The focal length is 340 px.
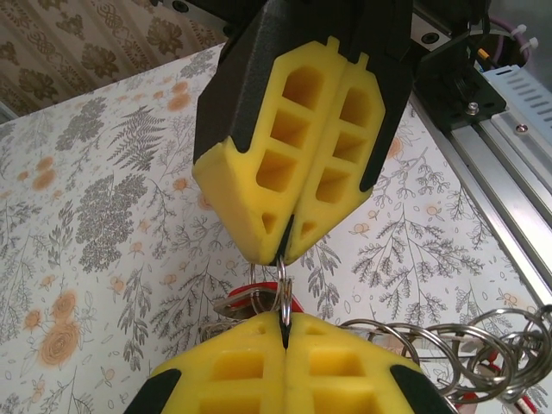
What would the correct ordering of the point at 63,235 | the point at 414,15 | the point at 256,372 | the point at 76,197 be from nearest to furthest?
the point at 256,372 < the point at 414,15 < the point at 63,235 < the point at 76,197

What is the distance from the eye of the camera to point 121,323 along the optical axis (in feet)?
1.105

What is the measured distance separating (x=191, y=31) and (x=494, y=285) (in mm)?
633

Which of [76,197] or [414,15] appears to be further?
[76,197]

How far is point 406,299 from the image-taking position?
27.7 centimetres

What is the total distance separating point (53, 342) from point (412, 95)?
488 millimetres

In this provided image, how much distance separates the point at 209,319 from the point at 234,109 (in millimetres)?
269

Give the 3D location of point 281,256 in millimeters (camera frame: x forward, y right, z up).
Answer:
(100, 1, -15)

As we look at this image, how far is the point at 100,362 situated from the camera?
0.319m

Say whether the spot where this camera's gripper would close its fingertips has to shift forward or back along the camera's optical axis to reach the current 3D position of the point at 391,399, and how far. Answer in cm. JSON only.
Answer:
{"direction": "back", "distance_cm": 3.9}

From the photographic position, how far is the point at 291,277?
12.41 inches

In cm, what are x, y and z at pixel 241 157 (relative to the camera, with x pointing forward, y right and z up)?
(8.6, -1.0, 1.3)

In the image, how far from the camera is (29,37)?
1.961ft

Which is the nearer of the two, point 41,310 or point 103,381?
point 103,381

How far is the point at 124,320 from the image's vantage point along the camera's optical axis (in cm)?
33.7

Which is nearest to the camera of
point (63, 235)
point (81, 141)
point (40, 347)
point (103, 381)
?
point (103, 381)

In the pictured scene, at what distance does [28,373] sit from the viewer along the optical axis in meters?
0.332

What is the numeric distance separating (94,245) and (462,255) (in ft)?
1.315

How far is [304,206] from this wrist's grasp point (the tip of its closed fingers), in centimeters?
3.5

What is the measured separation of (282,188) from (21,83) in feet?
2.633

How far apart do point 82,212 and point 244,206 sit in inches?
17.15

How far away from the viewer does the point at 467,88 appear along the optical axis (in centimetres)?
36.9

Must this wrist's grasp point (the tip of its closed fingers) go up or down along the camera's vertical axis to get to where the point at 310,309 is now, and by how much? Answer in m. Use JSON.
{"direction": "down", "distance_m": 0.055}

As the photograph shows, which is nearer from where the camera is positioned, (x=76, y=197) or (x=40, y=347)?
(x=40, y=347)

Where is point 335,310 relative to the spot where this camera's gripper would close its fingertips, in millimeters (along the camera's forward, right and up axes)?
(194, 46, -54)

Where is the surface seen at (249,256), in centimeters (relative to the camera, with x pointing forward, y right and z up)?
(10.4, -0.9, -1.5)

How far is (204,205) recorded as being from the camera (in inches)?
15.51
